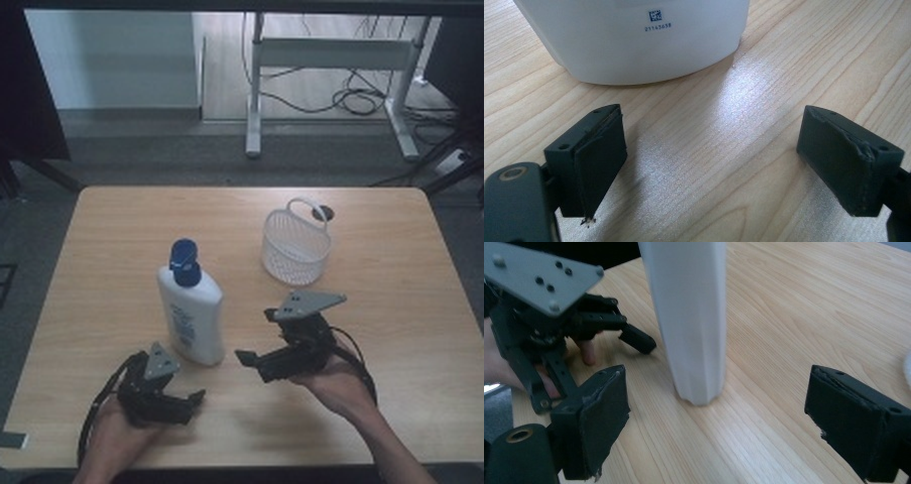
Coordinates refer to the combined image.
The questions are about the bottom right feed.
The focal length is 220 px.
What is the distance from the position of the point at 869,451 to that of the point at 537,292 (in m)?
0.19

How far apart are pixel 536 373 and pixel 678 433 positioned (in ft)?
0.42

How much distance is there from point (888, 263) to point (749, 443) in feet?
1.19

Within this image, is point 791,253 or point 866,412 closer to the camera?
point 866,412

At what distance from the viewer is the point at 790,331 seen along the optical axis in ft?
0.88

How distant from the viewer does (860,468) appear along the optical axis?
0.07 meters

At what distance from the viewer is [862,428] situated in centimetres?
6.7

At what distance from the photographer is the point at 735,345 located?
0.26 m

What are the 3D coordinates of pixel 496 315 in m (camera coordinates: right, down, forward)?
(-0.149, -0.035, 0.162)

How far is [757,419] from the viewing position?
202 millimetres

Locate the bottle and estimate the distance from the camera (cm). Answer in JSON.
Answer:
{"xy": [687, 318], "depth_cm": 14.4}

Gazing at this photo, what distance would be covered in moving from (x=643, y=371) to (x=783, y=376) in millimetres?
152

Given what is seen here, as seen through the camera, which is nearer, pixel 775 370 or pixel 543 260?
pixel 543 260

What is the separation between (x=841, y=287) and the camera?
31.1cm

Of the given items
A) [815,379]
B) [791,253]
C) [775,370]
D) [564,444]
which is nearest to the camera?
[564,444]

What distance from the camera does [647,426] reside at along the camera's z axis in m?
0.21

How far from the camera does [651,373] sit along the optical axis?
246 mm

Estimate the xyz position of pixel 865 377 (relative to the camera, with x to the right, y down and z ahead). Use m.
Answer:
(0.169, 0.015, 0.219)
